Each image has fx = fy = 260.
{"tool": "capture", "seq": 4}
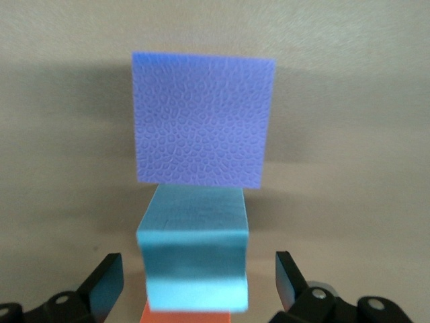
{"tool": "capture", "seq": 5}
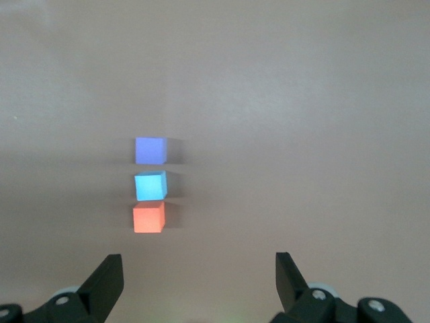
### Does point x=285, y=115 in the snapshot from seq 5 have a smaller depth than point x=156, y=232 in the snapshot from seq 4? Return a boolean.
false

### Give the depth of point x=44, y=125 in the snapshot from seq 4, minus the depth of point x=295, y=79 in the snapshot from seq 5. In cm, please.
-45.2 centimetres

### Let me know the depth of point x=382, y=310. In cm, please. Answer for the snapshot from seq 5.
9.2 centimetres

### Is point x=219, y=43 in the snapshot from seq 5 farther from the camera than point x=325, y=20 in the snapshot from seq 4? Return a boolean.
true

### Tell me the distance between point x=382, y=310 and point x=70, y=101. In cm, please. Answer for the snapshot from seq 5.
71.6 centimetres

